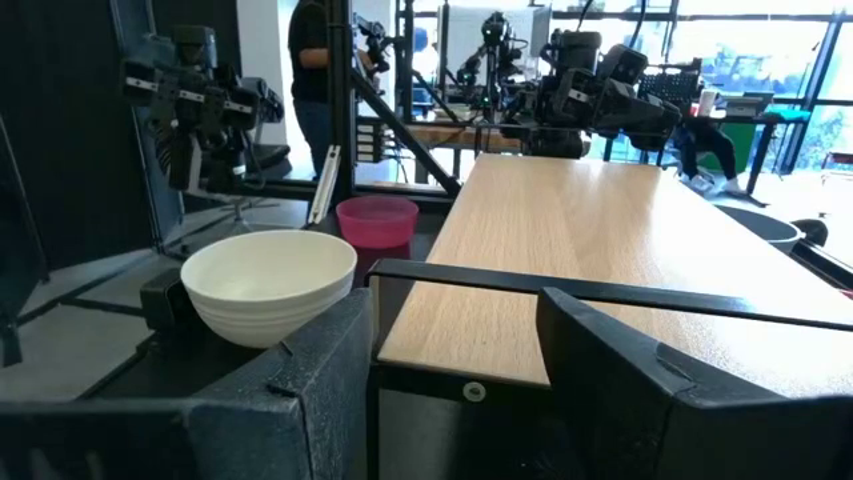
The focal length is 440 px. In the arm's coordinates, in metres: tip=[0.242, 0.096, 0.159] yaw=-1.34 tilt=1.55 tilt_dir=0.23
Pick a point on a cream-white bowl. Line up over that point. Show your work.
Cream-white bowl: pixel (264, 279)
Spot straight below the gripper: (457, 413)
Gap right in the picture ≈ -0.178 m
Gap up in the picture ≈ 0.335 m
Picture right, in the arm's axes = (cos(yaw), sin(yaw)) = (cos(-1.34), sin(-1.34)) = (0.229, -0.973)
Picture up, in the arm's axes = (-sin(yaw), cos(yaw)) = (0.973, 0.229)
Move = gap right * picture right + gap up * picture up = -0.178 * (0.229, -0.973) + 0.335 * (0.973, 0.229) = (0.285, 0.250) m
Target = tip + move = (0.242, 0.096) + (0.285, 0.250) = (0.527, 0.346) m
Length of the move = sqrt(0.285^2 + 0.250^2) = 0.379 m
Lined up before moving (within 0.02 m)? 0.379 >= 0.02, so no
